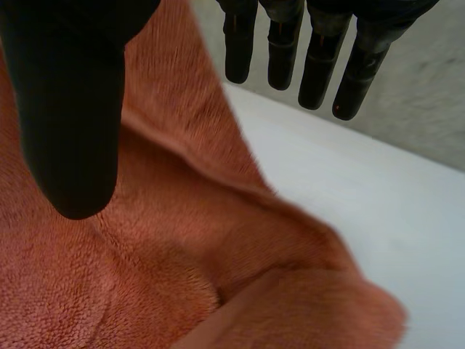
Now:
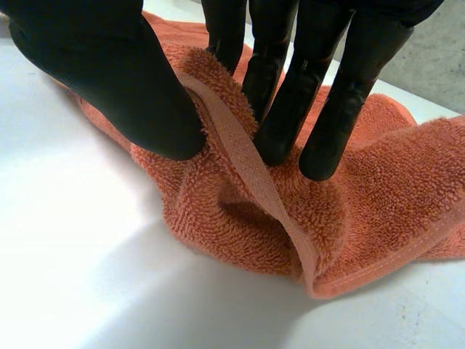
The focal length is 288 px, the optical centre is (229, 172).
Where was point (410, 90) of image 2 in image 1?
[416, 152]
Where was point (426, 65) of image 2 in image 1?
[430, 126]
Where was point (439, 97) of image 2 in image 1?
[449, 159]
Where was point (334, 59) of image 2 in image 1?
[331, 121]
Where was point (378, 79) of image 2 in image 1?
[380, 140]
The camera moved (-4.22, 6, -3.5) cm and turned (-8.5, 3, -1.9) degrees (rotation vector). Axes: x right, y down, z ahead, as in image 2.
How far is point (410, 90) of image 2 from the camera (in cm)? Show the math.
In image 1: (416, 152)
Lens distortion: small
With the camera's turn undone = (416, 152) rotated by (8.5, -3, 1.9) degrees = (400, 116)
Parallax in y = 116 - 90 = 26 px
Pixels from centre = 116 - 172 = -56 px
Depth = (focal length * move down - pixels from centre * move ahead) / parallax = (288 * 6 - (-56) * (-3.5)) / 26 = (1728 - 196) / 26 = 1532 / 26 = 58.9 cm
